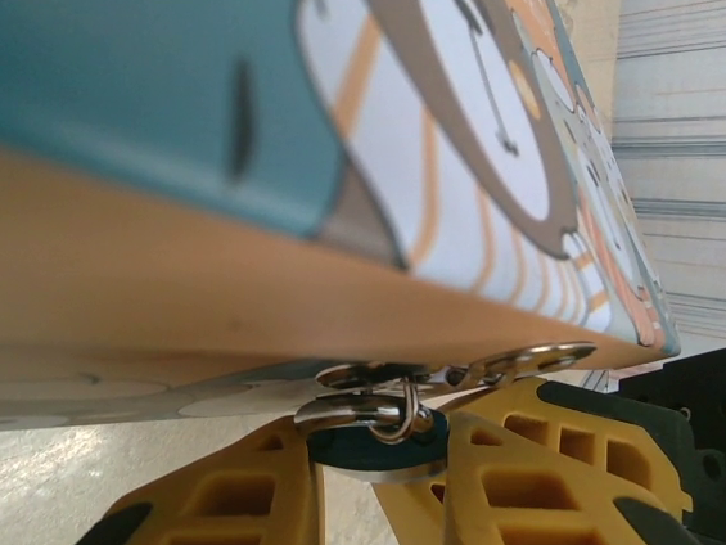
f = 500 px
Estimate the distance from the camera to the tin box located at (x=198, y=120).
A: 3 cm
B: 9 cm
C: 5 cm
A

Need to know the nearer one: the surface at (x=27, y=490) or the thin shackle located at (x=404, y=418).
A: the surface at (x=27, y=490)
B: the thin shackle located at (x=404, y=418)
B

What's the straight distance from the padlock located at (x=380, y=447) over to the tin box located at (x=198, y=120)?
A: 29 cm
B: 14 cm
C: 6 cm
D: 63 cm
C

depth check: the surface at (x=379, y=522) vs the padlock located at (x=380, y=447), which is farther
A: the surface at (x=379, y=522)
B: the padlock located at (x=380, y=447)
A

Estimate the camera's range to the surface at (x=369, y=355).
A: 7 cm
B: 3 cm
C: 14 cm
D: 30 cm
A

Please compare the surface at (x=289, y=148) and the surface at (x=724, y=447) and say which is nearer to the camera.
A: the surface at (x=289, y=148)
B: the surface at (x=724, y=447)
A

